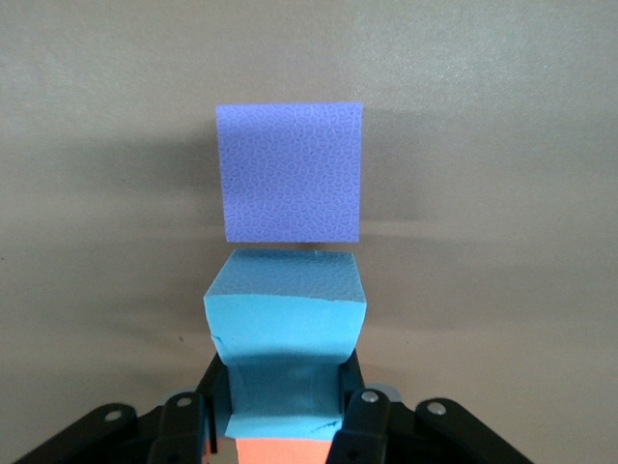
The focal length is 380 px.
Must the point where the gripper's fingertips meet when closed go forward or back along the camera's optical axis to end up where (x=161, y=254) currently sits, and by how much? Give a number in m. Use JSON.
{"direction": "forward", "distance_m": 0.077}

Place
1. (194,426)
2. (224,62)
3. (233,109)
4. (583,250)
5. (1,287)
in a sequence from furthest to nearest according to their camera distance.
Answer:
1. (1,287)
2. (583,250)
3. (224,62)
4. (233,109)
5. (194,426)

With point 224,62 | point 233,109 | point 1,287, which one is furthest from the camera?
point 1,287

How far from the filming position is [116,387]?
0.275 m

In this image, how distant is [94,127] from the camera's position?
0.714 feet

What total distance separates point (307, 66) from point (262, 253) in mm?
104

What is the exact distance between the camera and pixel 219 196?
0.226m

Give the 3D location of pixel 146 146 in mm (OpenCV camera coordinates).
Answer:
(-98, -51, 220)

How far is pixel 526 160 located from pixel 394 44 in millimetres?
99

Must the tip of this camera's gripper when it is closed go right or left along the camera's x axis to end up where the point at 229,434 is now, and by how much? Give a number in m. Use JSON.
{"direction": "left", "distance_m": 0.023}

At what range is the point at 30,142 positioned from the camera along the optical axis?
22.2 cm

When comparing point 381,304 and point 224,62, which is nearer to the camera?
point 224,62

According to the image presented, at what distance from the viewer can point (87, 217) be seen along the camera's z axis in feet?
0.772

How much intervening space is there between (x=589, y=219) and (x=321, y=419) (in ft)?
0.637

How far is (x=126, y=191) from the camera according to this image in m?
0.229

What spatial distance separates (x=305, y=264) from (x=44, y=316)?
8.04 inches

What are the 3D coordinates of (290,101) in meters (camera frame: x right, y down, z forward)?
(-0.012, -0.073, 0.208)

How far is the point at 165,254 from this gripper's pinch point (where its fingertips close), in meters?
0.122

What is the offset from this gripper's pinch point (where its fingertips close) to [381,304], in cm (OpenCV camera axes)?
(5.7, -1.3, 8.0)

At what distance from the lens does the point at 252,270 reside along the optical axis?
0.171 metres

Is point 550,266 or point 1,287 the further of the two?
point 1,287

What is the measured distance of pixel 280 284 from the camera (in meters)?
0.158

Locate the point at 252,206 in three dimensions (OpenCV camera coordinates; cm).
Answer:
(-2.5, -1.2, 16.1)

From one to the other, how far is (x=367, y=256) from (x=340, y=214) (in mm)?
80

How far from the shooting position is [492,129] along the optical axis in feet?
0.681

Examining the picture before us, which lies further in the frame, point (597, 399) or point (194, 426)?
point (597, 399)
